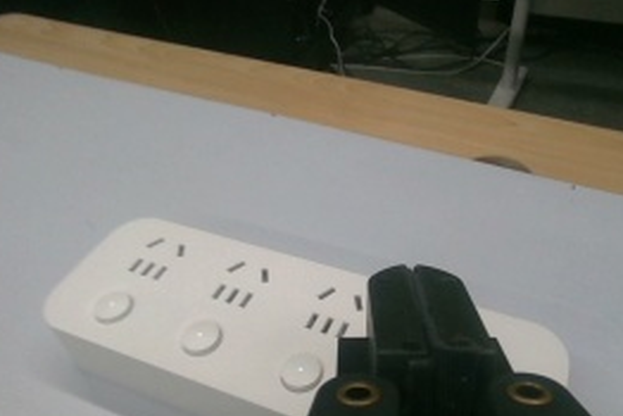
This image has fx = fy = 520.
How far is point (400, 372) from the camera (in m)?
0.07
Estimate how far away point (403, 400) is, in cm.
7.4
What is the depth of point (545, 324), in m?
0.23
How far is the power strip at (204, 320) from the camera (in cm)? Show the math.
Physical size ≈ 7.2 cm
Opposite edges: (172, 402), (236, 241)
Apparent size = √((236 − 172)² + (402 − 241)²) = 173 px
Distance = focal length × physical size ÷ apparent size = 520 × 7.2 ÷ 173 = 21.6 cm
